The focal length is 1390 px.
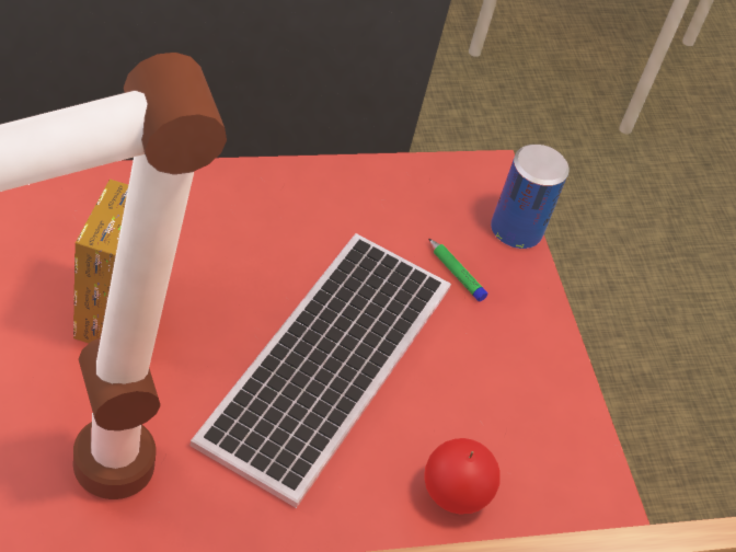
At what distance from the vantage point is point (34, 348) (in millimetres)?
1493

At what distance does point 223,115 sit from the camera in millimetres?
2156

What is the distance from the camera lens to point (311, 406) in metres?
1.491

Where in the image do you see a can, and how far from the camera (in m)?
(529, 196), 1.636 m

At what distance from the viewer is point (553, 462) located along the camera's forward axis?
1517mm

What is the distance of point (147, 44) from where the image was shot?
2.012 meters

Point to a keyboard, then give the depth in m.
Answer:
(321, 370), 1.520 m

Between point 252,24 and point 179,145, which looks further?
point 252,24

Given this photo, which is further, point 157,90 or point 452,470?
point 452,470

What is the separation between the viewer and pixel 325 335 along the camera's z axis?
5.092 feet

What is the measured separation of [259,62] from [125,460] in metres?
0.876

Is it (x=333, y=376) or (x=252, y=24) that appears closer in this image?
(x=333, y=376)

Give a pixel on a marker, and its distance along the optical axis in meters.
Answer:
(459, 271), 1.652 meters

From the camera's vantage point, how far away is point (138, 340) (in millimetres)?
1223

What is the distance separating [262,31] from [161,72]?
1021 mm

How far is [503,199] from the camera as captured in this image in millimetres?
1674

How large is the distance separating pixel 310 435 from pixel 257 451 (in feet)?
0.195

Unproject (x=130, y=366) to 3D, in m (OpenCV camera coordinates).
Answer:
(-0.214, 0.081, 1.250)

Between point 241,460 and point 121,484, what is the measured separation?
13.1 centimetres

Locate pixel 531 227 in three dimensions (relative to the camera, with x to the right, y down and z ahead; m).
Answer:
(0.196, -0.058, 1.675)
